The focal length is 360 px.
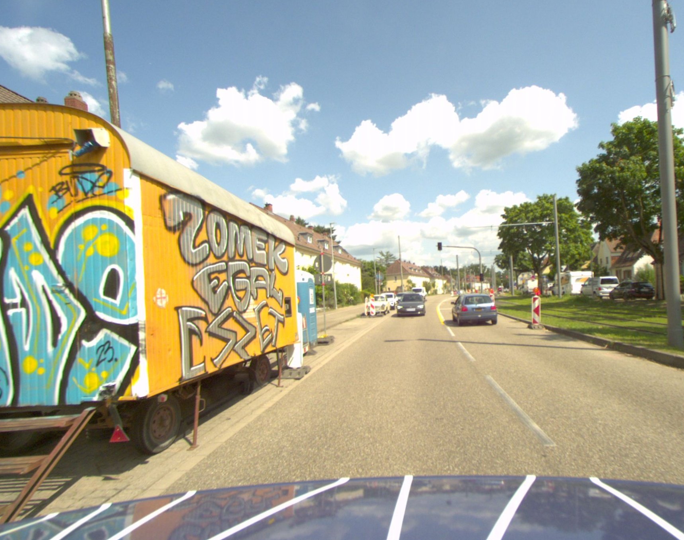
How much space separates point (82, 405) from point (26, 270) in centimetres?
113

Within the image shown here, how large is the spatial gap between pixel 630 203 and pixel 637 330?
55.3 feet

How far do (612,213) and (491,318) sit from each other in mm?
19524

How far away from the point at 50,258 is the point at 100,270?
382mm

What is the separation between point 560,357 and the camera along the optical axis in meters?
7.76

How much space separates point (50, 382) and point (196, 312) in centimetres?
119

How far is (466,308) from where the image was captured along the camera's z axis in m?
13.5

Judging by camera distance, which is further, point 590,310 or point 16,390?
point 590,310

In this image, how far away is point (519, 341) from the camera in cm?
1066

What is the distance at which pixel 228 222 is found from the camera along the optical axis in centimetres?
484

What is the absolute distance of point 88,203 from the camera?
10.5 feet

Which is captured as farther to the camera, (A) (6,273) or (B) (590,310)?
(B) (590,310)

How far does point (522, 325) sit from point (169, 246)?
48.4ft

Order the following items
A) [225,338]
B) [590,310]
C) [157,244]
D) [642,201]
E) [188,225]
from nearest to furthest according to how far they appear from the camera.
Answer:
1. [157,244]
2. [188,225]
3. [225,338]
4. [590,310]
5. [642,201]

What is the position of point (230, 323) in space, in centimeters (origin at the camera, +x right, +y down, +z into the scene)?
(-128, 66, 467)

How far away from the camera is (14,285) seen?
3332mm

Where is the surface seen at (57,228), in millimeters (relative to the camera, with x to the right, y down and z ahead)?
(-2109, -298, 3272)

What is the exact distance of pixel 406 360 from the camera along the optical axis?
8.72 metres

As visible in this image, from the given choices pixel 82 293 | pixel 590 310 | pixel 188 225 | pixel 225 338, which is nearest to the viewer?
pixel 82 293

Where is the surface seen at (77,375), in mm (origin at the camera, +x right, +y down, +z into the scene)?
(-1976, 827, 3179)

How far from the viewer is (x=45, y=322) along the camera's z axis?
3257 mm

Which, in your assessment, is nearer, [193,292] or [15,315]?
[15,315]

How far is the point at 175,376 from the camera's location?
143 inches
